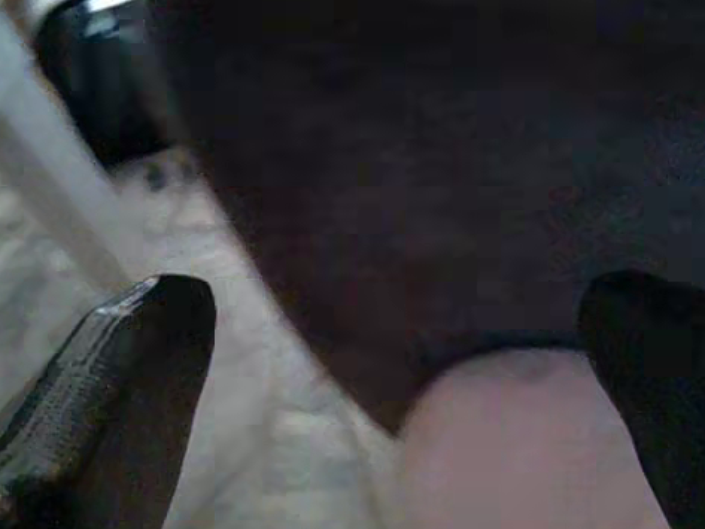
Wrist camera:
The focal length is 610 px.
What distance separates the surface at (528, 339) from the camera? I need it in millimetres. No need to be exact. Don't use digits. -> two hundred seventy-seven millimetres
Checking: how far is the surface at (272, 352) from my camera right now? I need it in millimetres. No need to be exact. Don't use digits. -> six hundred sixty-seven millimetres
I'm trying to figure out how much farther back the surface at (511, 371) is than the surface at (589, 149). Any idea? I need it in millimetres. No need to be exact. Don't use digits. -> one hundred five millimetres
